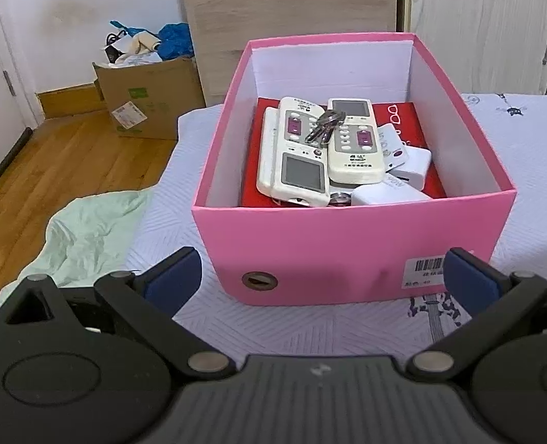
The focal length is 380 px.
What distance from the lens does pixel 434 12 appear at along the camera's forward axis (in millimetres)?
634

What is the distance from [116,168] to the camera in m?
1.07

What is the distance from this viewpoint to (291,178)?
0.33 m

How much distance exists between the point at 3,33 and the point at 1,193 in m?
0.61

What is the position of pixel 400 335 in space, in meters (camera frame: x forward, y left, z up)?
(0.266, -0.091, -0.087)

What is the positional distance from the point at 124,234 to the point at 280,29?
57.3 centimetres

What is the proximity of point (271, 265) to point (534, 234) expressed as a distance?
251 mm

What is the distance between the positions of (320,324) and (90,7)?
1295 mm

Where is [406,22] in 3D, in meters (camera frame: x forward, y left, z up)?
(0.672, -0.266, 0.403)

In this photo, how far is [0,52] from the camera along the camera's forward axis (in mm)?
1074

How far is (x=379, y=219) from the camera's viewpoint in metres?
0.22

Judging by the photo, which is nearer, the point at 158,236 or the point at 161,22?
the point at 158,236

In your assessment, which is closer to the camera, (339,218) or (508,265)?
(339,218)

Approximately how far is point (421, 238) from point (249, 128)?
247mm

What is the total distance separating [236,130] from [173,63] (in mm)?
659

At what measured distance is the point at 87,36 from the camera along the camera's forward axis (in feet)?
3.73

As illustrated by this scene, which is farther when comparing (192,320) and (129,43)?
(129,43)

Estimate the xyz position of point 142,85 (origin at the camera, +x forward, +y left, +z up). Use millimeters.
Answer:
(972, 371, 363)

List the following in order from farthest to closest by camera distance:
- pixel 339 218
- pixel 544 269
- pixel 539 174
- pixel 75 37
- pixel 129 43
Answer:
pixel 75 37, pixel 129 43, pixel 539 174, pixel 544 269, pixel 339 218

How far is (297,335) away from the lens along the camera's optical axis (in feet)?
0.92

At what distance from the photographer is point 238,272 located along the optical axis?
26.8 cm

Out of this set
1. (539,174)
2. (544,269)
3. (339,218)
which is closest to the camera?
(339,218)

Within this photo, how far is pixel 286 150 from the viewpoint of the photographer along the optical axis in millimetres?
352
